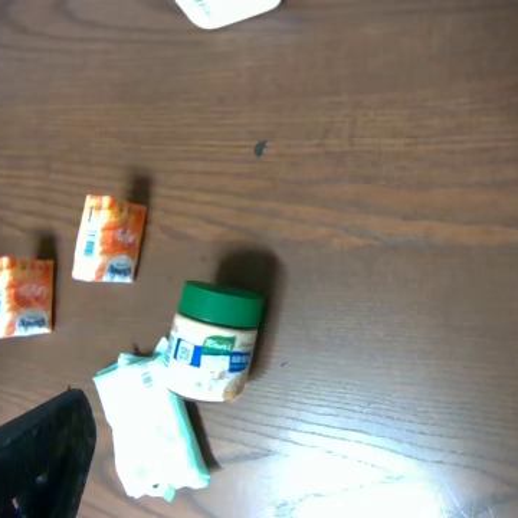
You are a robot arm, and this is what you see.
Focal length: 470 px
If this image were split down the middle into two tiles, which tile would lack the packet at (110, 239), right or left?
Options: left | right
right
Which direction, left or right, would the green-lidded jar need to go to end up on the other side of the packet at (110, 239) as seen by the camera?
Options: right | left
left
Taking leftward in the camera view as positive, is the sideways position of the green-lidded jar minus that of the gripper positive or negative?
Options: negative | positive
positive
